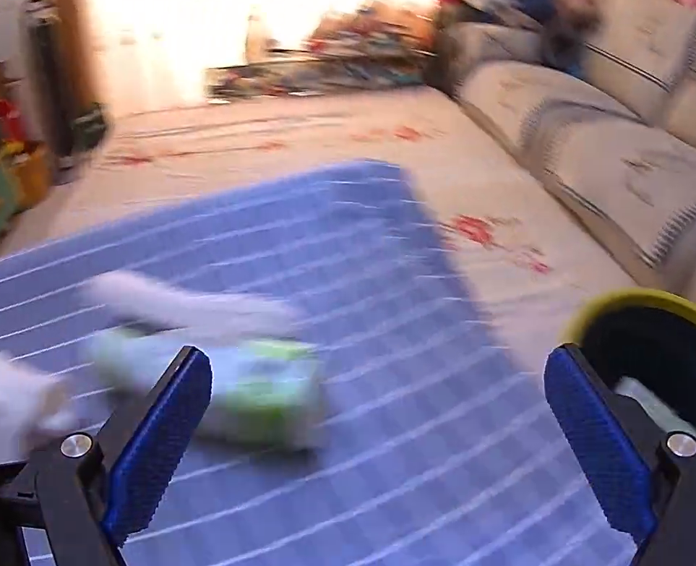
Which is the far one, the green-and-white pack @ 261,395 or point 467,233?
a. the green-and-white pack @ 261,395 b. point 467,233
b
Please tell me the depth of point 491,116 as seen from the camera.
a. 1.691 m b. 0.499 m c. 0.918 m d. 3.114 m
a
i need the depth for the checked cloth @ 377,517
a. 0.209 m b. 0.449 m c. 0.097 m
a
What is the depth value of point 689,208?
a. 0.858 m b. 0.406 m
a
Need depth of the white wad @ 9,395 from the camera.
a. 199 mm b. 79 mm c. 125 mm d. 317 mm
a
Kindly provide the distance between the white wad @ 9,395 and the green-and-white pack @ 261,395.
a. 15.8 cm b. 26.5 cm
a
